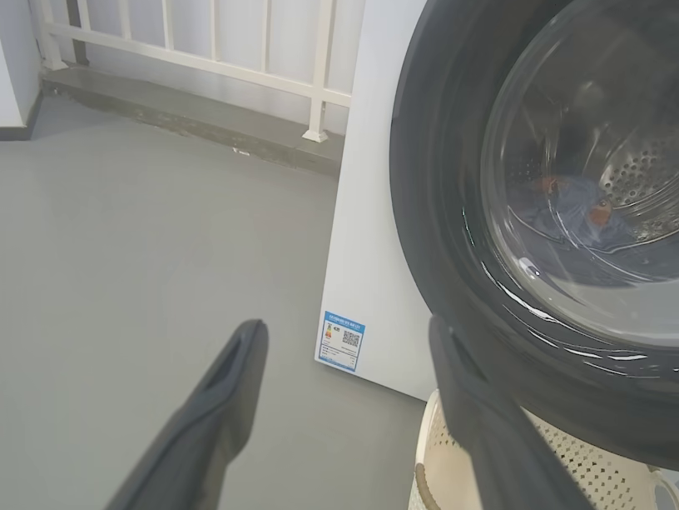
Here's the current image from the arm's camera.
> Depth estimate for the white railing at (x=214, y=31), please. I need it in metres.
1.169 metres
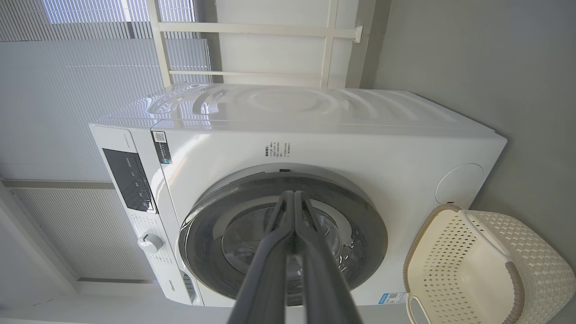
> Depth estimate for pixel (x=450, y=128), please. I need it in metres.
0.432 metres
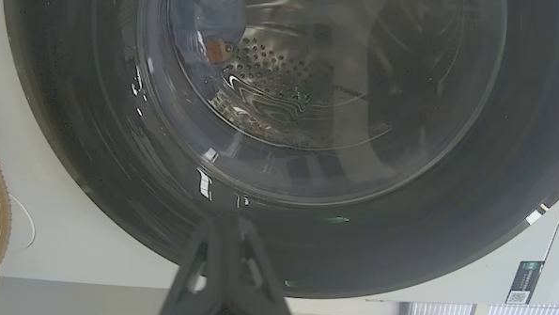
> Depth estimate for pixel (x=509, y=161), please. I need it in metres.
0.379 metres
